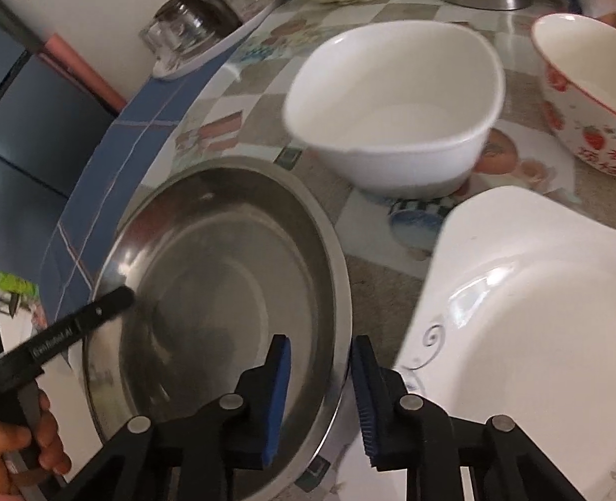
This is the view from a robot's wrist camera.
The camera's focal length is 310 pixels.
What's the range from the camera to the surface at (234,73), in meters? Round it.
About 0.32 m
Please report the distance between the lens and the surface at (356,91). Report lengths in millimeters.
About 193 mm
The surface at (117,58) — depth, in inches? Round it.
About 33 in
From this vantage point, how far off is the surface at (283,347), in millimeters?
About 106 mm
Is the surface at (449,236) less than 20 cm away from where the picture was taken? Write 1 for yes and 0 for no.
1
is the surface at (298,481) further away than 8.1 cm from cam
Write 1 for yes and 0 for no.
1
